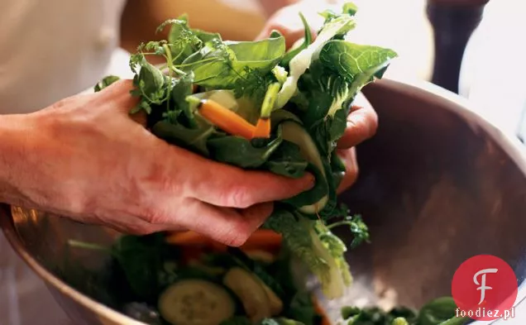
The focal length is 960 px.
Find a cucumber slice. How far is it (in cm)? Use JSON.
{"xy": [308, 155], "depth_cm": 68.5}
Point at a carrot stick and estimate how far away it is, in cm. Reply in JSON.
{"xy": [226, 119], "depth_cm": 65.5}
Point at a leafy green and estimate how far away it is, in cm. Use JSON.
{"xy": [311, 54], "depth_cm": 67.2}
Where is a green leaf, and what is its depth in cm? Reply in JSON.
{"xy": [233, 61], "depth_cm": 66.6}
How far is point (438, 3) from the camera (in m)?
0.900
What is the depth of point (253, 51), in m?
0.688
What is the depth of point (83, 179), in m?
0.648
